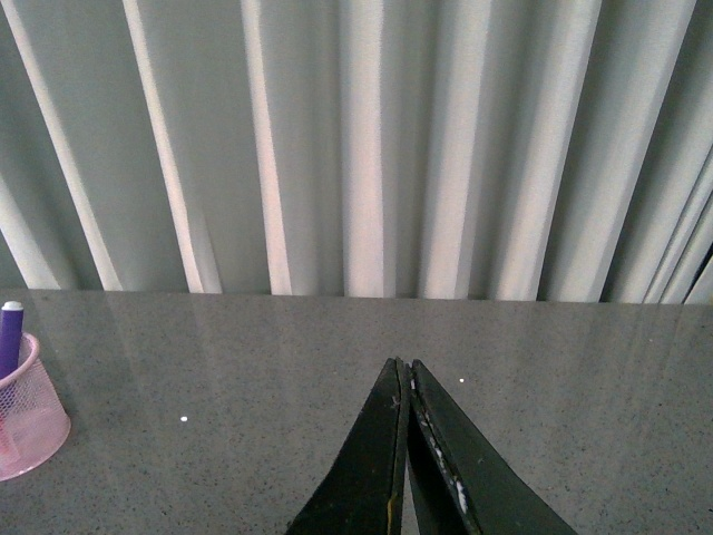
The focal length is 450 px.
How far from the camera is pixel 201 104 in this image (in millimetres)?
546

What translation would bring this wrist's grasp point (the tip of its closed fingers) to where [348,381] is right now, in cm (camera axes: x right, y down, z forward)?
(-1.8, 9.9, 39.6)

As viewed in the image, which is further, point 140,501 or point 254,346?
point 254,346

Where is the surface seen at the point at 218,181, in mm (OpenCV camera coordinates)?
(-189, -125, 605)

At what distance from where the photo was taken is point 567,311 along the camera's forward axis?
623mm

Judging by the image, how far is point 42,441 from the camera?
396 mm

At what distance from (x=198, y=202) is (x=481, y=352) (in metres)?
0.418

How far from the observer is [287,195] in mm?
582

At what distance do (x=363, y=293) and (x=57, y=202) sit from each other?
0.466 meters

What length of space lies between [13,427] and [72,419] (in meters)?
0.082

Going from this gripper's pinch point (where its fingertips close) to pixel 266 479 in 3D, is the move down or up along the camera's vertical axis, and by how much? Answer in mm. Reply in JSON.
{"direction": "down", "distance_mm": 158}

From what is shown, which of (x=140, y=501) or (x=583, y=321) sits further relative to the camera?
(x=583, y=321)

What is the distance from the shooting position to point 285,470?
0.393m

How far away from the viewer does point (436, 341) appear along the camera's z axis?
0.564 meters

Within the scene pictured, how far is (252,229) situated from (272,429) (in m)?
0.310

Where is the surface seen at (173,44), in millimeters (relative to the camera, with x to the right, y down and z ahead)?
(-208, -259, 498)

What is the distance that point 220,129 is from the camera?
1.872 feet

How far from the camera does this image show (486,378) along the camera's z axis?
501 mm

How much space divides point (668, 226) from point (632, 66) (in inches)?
8.32

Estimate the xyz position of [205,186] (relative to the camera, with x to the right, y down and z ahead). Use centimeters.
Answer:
(-20.5, -11.6, 59.8)

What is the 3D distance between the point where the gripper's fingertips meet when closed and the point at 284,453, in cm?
35.0

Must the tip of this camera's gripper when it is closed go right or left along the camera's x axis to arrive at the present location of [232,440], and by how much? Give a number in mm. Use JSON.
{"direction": "left", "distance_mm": 127}

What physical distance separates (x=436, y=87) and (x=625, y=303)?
0.412 meters

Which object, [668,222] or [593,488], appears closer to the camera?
[593,488]

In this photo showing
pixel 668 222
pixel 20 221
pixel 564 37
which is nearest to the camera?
pixel 564 37

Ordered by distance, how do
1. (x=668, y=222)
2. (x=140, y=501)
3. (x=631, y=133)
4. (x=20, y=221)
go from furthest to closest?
1. (x=20, y=221)
2. (x=668, y=222)
3. (x=631, y=133)
4. (x=140, y=501)

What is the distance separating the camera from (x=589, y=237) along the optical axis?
585mm
